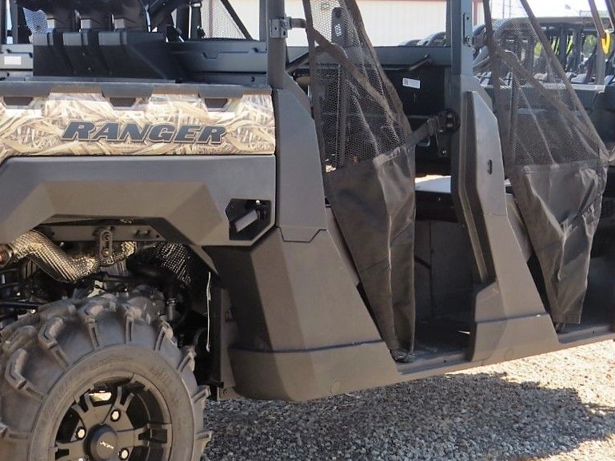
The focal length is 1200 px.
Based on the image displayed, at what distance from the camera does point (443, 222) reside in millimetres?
5324

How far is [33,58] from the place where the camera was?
5.16 meters

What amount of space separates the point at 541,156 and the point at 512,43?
510mm

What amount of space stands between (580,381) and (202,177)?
3.67 metres

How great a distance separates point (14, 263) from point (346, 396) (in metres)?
2.55

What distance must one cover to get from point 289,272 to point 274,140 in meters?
0.48

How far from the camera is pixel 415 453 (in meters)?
5.47

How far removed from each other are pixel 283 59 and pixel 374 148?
56 centimetres

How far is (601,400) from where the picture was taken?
6.56 metres

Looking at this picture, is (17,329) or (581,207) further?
(581,207)

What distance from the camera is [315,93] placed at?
4.44 metres

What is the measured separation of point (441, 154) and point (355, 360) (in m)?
0.99

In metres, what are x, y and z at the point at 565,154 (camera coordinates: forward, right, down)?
(5.45, 1.14, -0.34)

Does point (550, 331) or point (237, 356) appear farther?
point (550, 331)

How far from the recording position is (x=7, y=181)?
3.54 meters

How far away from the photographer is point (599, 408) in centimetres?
638

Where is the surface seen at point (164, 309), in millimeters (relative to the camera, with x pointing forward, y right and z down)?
(4374, -522, 289)

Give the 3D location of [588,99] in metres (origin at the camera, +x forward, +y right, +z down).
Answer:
(5.88, 1.34, -0.63)

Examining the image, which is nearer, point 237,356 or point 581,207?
point 237,356

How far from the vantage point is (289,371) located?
4.38 metres

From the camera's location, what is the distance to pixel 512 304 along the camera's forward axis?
5.15 meters

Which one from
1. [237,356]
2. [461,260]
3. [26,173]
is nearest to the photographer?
[26,173]

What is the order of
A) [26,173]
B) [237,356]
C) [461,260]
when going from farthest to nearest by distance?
[461,260], [237,356], [26,173]
